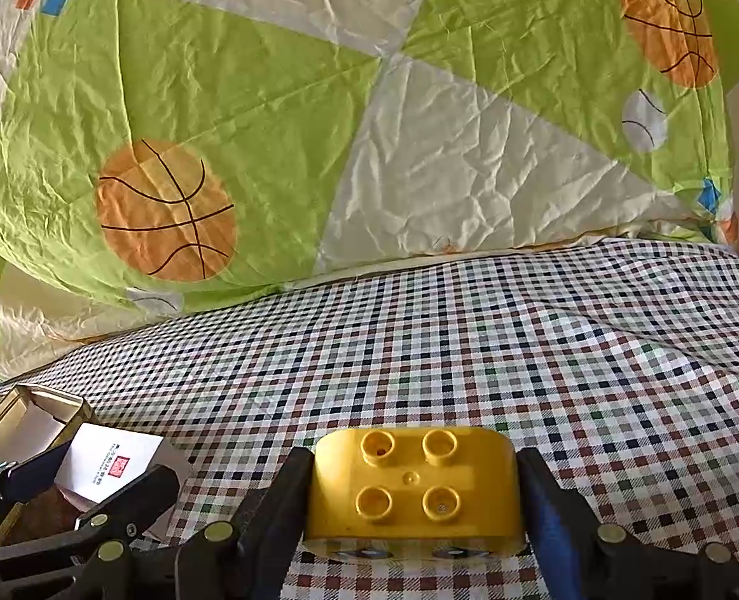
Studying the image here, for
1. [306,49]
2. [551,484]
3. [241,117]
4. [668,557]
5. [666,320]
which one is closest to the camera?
[668,557]

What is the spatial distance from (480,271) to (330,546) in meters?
0.30

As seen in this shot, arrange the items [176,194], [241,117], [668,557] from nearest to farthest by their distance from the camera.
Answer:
[668,557]
[241,117]
[176,194]

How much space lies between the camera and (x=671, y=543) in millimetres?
101

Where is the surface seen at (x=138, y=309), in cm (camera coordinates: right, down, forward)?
(-27.4, 0.2, 40.6)

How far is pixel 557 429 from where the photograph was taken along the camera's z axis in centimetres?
17.6

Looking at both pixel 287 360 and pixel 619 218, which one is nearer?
pixel 287 360

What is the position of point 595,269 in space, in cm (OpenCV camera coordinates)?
(19.9, -3.3, 30.7)

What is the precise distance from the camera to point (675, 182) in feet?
1.01

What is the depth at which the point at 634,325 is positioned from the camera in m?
0.23

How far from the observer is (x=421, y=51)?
28.1cm

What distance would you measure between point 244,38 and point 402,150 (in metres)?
0.18

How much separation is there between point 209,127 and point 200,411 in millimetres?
238

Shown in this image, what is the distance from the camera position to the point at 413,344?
275 mm

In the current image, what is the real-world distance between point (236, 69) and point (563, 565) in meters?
0.38

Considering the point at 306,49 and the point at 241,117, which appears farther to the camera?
the point at 241,117

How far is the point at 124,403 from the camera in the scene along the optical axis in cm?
29.3

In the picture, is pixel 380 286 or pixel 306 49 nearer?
pixel 306 49

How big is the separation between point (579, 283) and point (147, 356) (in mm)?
419

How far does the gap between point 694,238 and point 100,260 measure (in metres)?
0.65

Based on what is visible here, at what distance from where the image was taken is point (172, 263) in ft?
1.18

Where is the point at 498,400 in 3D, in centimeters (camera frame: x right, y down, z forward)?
(7.3, 5.6, 20.7)

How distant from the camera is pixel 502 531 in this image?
0.08 metres
